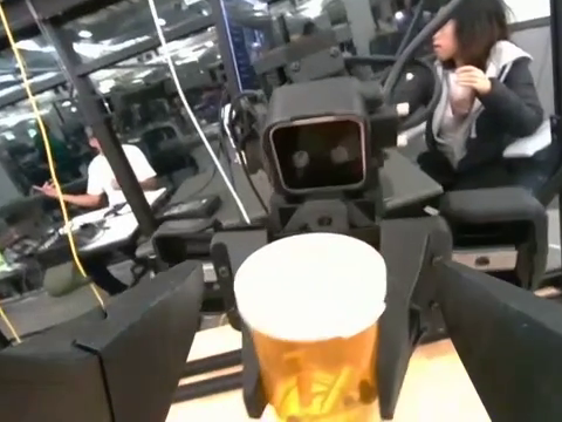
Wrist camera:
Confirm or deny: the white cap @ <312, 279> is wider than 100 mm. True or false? False
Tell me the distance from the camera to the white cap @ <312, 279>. Close to 113 mm.
